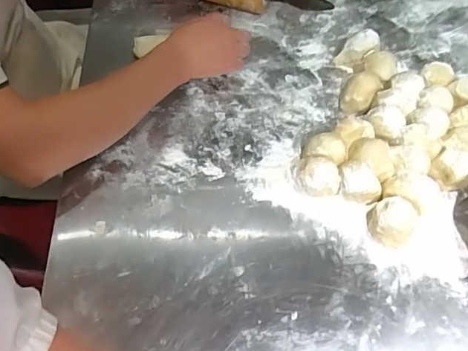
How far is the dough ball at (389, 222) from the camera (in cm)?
55.5
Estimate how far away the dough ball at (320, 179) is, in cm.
58.8
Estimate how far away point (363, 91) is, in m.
0.64
